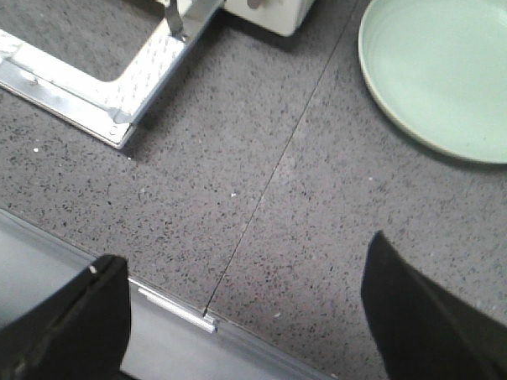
- State the distance between the gripper fingertips and the plate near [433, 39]. Use cm. Round it.
- approximately 37 centimeters
